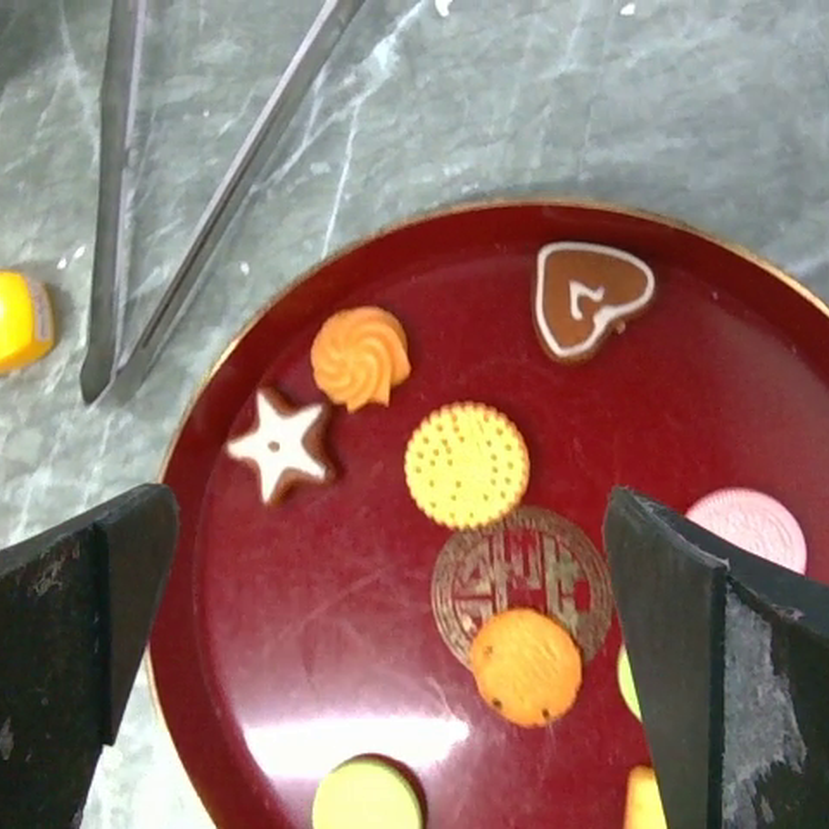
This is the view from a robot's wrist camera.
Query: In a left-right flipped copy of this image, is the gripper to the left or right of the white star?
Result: left
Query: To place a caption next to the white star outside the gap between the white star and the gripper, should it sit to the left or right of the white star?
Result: left
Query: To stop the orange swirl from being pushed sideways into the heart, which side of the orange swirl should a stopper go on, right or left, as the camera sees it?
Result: right
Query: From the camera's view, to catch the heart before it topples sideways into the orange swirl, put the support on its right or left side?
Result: left
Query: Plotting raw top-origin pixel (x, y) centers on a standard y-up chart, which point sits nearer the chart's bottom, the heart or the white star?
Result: the heart
